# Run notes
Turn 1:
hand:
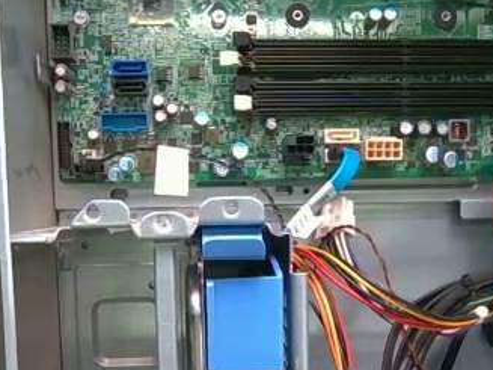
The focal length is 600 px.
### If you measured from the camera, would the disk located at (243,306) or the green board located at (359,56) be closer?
the disk

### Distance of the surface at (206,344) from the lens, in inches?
about 6.4 inches

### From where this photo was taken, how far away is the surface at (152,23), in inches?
about 11.9 inches

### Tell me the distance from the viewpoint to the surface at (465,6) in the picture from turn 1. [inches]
about 12.4 inches

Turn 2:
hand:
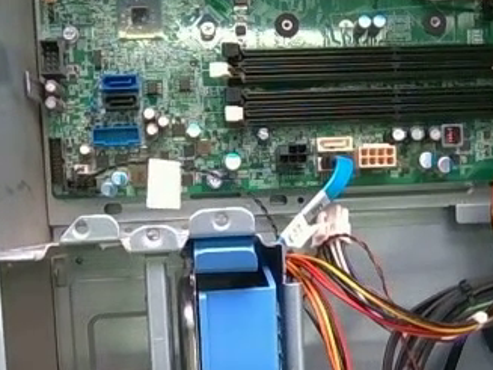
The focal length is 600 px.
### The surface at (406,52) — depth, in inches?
about 12.1 inches

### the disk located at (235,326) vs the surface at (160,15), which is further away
the surface at (160,15)

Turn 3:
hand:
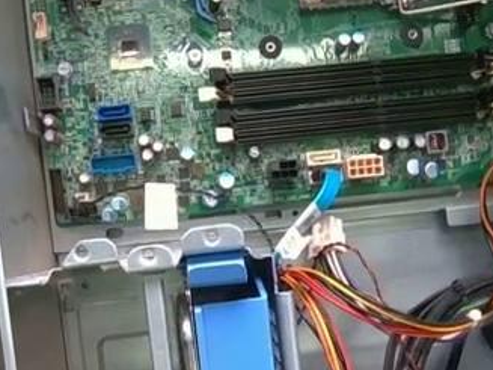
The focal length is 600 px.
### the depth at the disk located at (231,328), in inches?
about 6.5 inches

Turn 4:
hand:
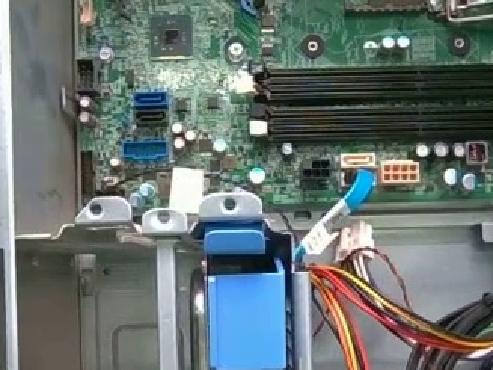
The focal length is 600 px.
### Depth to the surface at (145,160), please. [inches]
about 12.0 inches

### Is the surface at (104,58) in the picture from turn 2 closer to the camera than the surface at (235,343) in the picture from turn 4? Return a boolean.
false

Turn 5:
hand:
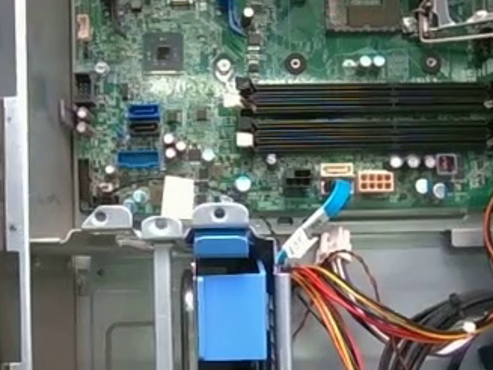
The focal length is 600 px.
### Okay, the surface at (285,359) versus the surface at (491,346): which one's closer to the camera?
the surface at (285,359)

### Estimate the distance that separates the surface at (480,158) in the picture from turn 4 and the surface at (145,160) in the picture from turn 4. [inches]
about 6.6 inches

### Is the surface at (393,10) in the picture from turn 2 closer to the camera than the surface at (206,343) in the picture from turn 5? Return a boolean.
false

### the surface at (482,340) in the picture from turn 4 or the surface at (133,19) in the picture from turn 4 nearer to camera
the surface at (482,340) in the picture from turn 4

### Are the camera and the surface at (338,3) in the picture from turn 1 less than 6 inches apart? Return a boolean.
false

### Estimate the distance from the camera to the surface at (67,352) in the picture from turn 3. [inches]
about 12.2 inches

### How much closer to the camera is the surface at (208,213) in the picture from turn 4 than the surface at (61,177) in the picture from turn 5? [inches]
5.5 inches

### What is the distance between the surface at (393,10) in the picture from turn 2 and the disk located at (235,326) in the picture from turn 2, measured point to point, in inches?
about 8.4 inches

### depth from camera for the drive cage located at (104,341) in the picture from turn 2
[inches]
about 12.0 inches

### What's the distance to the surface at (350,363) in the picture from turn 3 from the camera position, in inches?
about 12.5 inches

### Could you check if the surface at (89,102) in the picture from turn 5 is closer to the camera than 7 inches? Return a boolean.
false

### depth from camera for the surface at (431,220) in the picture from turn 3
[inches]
about 12.9 inches

